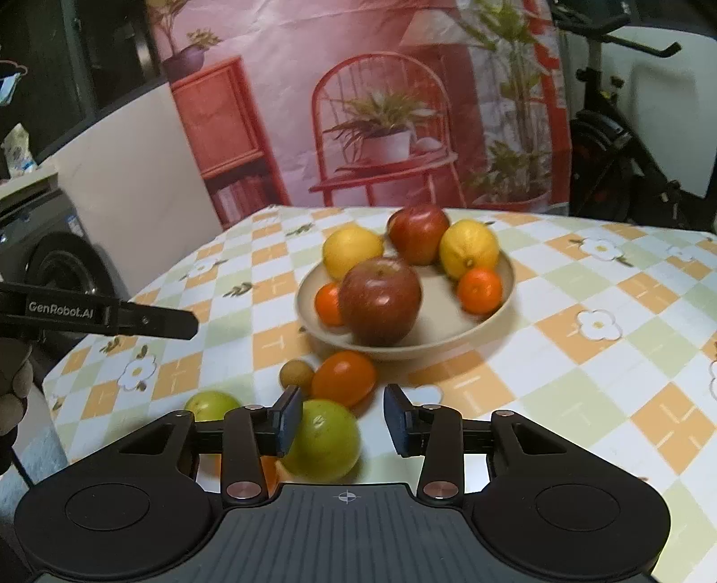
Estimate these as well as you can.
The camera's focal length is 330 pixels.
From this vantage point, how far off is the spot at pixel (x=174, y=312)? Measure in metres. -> 0.187
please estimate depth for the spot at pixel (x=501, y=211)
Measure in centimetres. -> 102.3
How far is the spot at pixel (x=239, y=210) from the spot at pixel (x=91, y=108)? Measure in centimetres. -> 93.2
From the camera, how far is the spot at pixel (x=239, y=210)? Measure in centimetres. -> 87.9
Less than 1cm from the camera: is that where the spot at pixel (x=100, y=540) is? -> No.
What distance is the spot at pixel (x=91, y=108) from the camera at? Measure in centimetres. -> 88.2
